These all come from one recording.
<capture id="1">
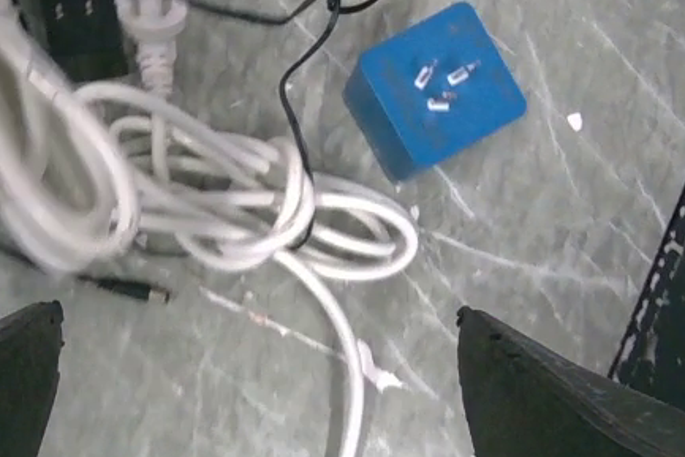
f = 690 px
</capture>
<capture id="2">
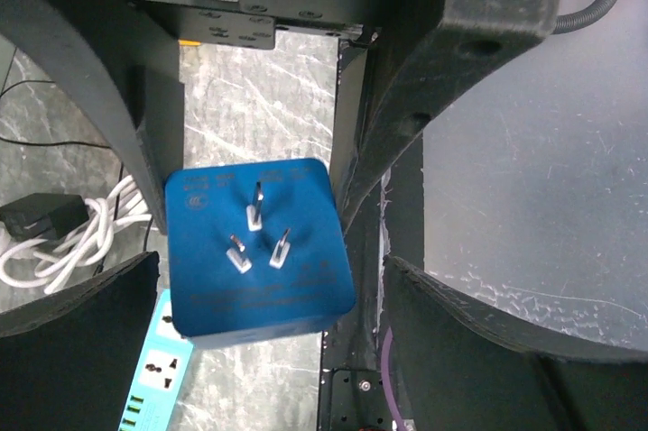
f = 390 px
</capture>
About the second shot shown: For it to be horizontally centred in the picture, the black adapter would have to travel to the right.
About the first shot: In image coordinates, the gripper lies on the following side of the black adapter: right.
